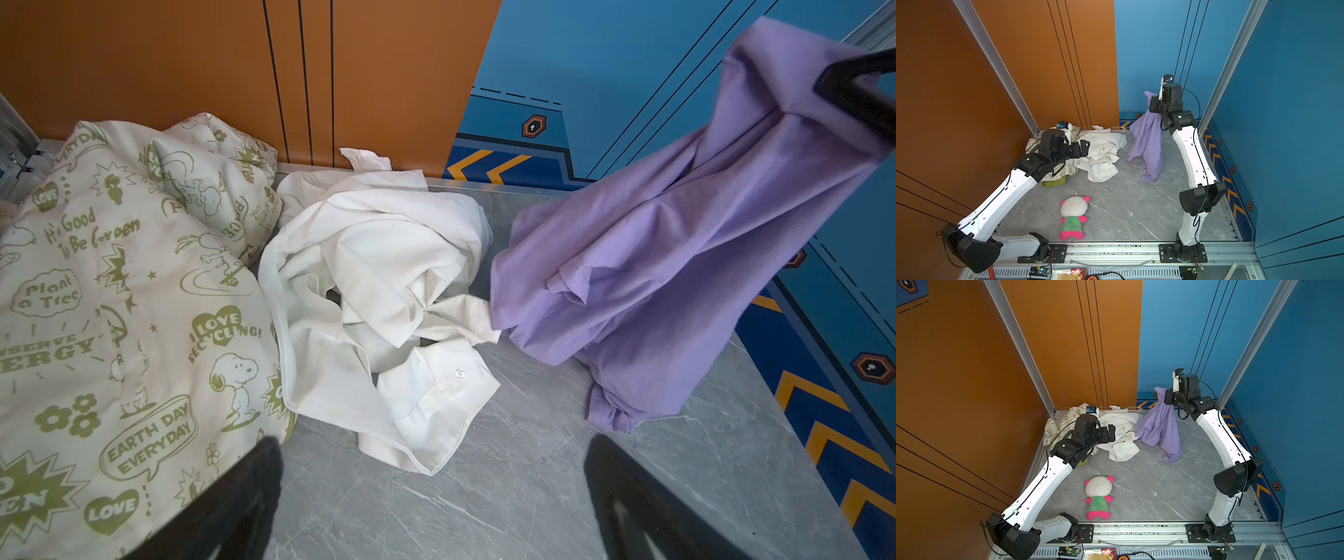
How much reach is still needed along the approach axis to get level with the white cloth located at (387, 291)?
=> Approximately 25.4 cm.
How far must I translate sideways so my jaws align with the cream printed cloth located at (121, 315)?
=> 25.4 cm left, more or less.
How should I move, left or right, to get my gripper in line with the white cloth located at (387, 291)?
=> Left, judging by the image.
How far is the cream printed cloth located at (121, 315) beyond where the jaws currently end, along the gripper axis?
=> Roughly 15.4 cm.
